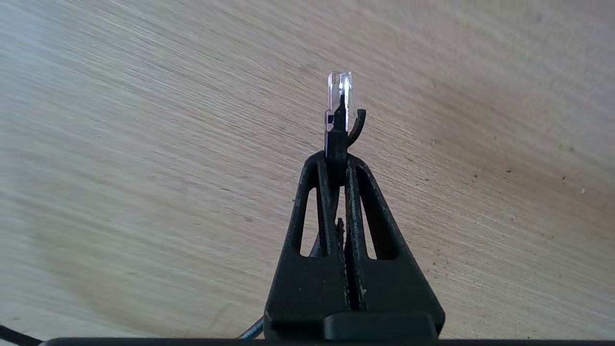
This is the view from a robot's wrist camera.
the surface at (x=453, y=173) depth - 0.176 meters.
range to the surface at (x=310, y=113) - 0.157 meters.
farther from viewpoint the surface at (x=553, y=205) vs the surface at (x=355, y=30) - The surface at (x=553, y=205).
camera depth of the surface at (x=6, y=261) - 0.185 meters.
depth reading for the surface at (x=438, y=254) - 0.196 meters.
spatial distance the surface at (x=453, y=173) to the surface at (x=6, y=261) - 0.269 meters.
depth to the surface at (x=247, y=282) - 0.197 meters.
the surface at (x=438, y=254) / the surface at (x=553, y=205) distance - 0.074 meters.
